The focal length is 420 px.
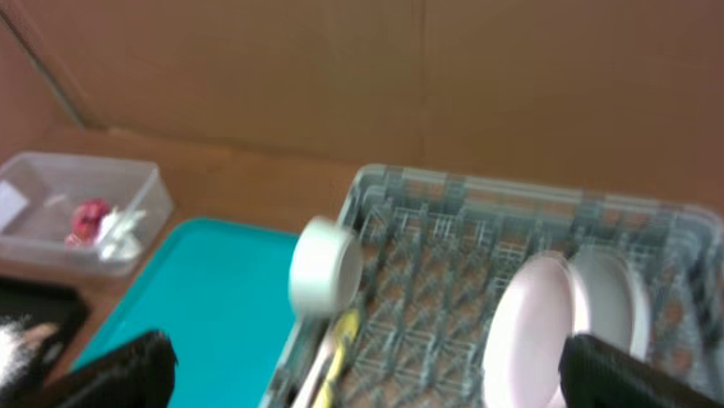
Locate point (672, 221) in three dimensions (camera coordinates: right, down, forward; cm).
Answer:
(42.0, 2.4, 55.2)

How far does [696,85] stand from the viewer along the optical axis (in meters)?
0.522

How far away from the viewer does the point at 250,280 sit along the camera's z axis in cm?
65.6

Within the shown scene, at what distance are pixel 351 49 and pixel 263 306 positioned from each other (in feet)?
1.361

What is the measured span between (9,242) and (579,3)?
892 mm

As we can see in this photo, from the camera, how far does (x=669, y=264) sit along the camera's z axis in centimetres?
57.1

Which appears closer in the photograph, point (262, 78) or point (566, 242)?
point (566, 242)

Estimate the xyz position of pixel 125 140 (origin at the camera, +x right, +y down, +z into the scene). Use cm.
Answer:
(-54.7, -14.8, 96.0)

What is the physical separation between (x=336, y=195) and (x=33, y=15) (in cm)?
71.1

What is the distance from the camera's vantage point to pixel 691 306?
53.1cm

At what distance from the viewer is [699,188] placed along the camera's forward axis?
62.8 centimetres

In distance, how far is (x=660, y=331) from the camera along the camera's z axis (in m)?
0.518

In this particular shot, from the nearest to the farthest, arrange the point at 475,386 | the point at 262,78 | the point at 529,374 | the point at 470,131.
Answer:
the point at 529,374 → the point at 475,386 → the point at 470,131 → the point at 262,78

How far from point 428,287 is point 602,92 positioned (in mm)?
365

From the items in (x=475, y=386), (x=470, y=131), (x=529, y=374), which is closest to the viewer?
(x=529, y=374)

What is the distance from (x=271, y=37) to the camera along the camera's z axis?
0.673m

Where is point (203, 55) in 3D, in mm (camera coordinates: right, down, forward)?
(-287, -269, 750)

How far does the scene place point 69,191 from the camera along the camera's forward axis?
0.826m

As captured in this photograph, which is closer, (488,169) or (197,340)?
(197,340)

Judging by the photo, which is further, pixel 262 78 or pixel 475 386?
pixel 262 78

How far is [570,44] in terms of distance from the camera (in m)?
0.533

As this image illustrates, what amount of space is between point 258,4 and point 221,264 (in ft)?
1.361

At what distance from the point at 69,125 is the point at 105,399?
120.3 centimetres
